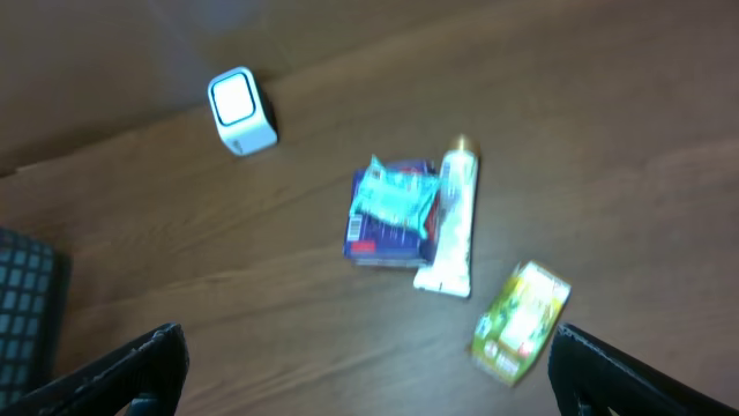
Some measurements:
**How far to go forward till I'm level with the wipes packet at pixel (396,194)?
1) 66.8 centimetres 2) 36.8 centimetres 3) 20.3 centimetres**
2

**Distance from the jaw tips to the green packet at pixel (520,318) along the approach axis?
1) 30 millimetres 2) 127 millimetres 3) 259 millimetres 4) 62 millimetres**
3

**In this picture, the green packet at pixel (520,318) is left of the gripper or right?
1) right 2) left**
1

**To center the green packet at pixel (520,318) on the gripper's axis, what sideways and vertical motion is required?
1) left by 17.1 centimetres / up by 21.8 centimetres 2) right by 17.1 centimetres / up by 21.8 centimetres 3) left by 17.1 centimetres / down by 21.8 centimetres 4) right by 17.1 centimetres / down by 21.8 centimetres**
4

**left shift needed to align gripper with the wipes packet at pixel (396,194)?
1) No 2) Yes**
1

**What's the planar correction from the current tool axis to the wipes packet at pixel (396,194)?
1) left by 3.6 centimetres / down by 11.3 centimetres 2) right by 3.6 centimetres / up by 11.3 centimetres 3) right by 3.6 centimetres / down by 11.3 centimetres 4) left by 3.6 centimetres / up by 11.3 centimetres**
3

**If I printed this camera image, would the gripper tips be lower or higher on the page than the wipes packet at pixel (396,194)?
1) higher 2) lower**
2

